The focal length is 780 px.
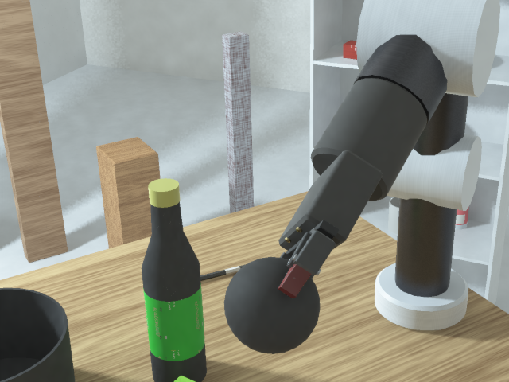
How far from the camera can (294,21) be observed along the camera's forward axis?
13.326ft

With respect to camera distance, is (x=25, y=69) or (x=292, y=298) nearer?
(x=292, y=298)

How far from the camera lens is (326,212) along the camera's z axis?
1.706 feet

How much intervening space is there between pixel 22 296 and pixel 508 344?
1.803 ft

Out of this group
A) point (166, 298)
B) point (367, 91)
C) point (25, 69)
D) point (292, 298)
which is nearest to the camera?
point (292, 298)

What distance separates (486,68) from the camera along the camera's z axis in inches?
24.53

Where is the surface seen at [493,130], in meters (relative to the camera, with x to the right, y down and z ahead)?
(0.671, -0.171, 2.184)

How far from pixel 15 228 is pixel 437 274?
7.508ft

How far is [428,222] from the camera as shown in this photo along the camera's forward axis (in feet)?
2.875

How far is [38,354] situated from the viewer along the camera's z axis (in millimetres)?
879

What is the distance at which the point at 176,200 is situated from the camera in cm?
75.9

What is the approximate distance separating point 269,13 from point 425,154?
11.110 feet

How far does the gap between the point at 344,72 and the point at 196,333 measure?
1606mm

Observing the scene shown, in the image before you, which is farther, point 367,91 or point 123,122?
point 123,122

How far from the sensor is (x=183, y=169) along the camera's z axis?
10.957 ft

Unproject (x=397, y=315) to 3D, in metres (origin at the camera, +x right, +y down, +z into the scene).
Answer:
(0.169, 0.147, 0.919)

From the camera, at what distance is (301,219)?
1.745 feet
